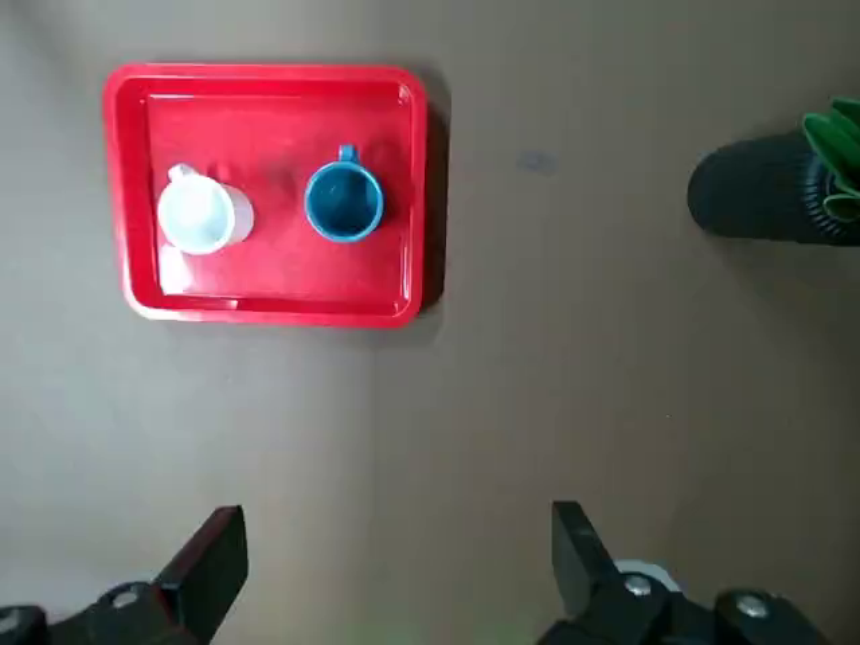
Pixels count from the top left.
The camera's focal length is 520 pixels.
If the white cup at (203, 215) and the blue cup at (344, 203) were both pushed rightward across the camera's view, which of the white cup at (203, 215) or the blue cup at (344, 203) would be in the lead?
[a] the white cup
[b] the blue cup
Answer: b
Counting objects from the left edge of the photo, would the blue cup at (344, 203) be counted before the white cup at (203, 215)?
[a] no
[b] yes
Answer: a
